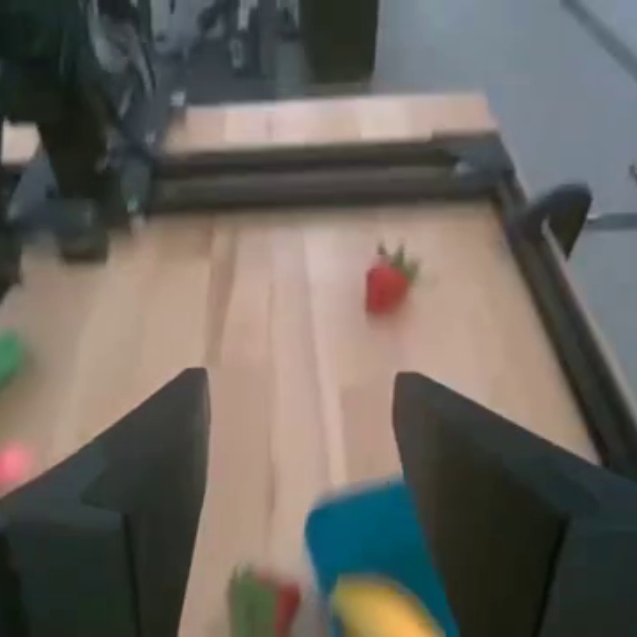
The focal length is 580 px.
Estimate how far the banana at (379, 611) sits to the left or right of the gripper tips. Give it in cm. Right 5.1 cm.
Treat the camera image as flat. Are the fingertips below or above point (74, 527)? Above.
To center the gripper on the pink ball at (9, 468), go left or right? Left.
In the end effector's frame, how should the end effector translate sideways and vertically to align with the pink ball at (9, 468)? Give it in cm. Left 14.8 cm and down 14.4 cm.
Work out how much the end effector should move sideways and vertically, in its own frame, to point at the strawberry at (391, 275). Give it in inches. Right 3.6 in and down 2.3 in.
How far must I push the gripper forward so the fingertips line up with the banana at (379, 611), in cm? 10.3 cm.
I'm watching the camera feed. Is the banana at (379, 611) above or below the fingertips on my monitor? Below.
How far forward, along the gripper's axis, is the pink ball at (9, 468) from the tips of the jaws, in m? 0.184 m.
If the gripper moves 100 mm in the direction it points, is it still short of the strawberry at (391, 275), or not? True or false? True.
